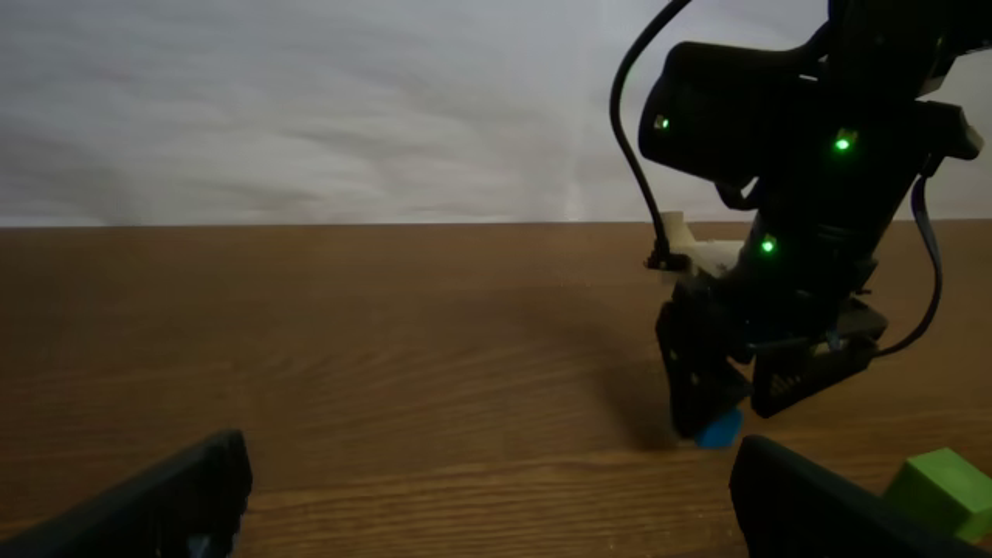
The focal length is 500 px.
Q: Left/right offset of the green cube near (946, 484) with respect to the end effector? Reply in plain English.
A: The lateral shift required before the jaws line up with the green cube near (946, 484) is 19.6 cm to the right.
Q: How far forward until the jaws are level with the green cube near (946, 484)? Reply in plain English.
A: The along-axis distance from the fingertips to the green cube near (946, 484) works out to 9.7 cm.
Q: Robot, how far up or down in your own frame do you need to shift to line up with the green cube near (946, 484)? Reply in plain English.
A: To line the gripper up with the green cube near (946, 484) in its own frame, it must move 10.3 cm down.
